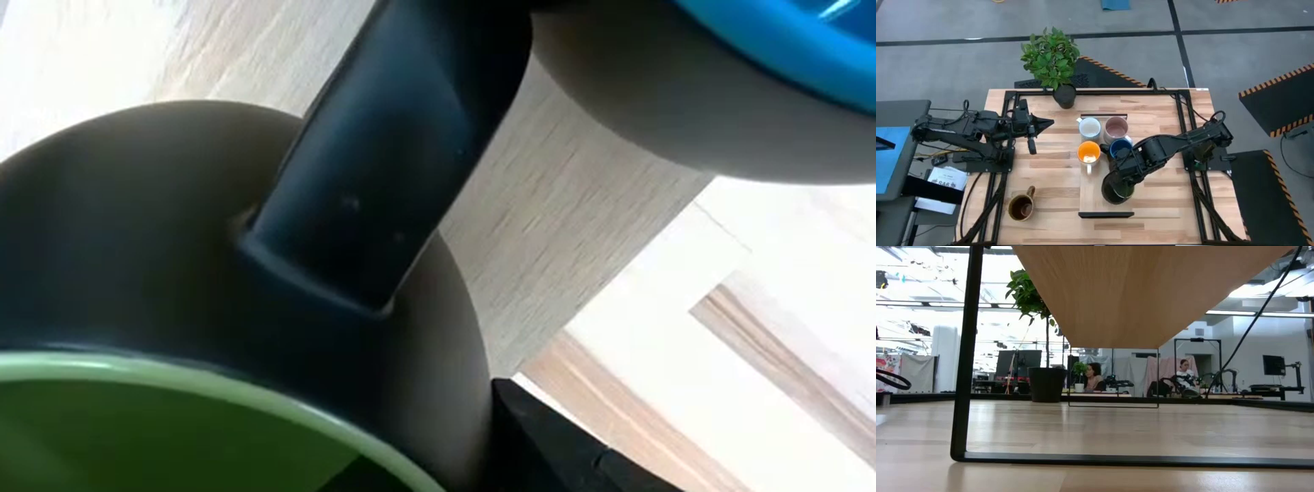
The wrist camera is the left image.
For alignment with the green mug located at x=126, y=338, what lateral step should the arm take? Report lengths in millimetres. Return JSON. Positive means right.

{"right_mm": -40}

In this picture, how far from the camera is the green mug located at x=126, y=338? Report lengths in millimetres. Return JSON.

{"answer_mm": 54}

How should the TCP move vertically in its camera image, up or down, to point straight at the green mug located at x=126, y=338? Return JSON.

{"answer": "up"}

